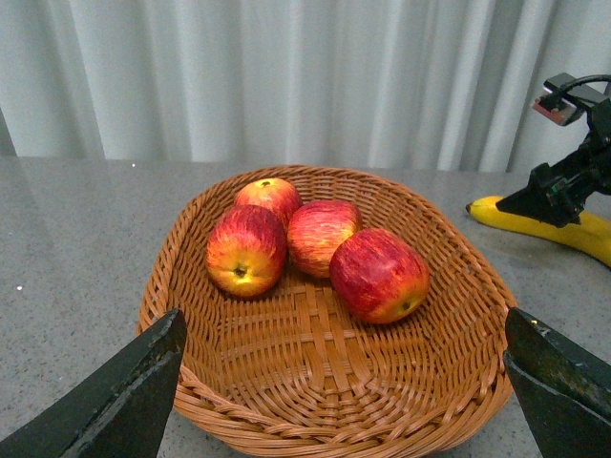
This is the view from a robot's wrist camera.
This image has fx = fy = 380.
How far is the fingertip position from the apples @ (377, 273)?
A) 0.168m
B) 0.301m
A
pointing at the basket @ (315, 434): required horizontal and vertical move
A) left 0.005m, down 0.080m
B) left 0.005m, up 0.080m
A
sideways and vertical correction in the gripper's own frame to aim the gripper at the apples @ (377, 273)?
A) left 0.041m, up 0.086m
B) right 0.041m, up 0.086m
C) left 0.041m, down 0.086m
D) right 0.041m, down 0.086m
D
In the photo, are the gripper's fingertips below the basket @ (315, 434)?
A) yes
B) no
B
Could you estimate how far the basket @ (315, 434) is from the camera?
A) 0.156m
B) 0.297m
A
